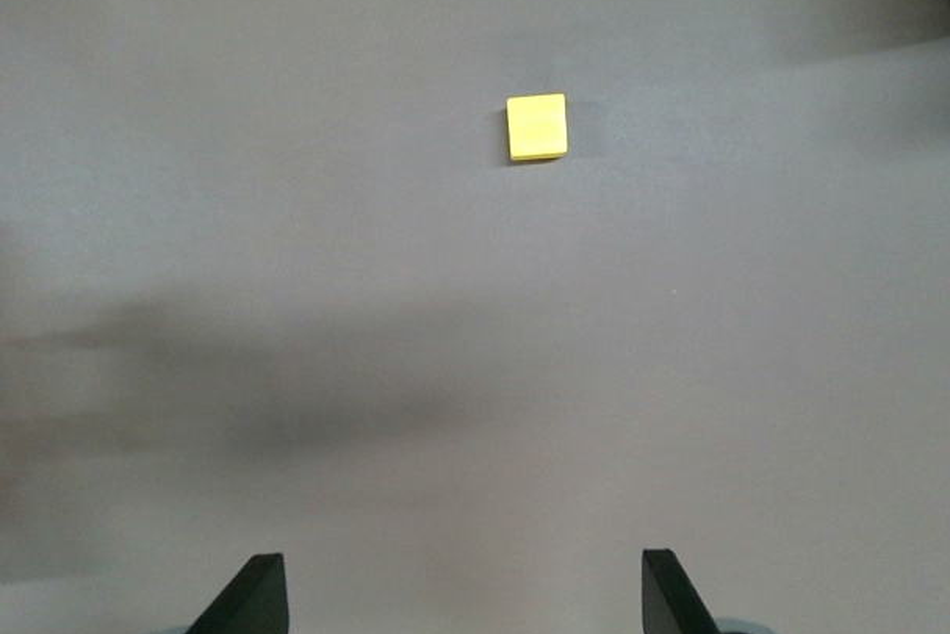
From the wrist camera, does the yellow block show up left or right of the gripper? Answer: Right
What's the range from the camera to the yellow block in centimetres? Answer: 51.2 cm
What vertical offset, in the gripper frame, lies between the yellow block and the gripper's approach axis in centimetres? Answer: Up by 20.6 cm
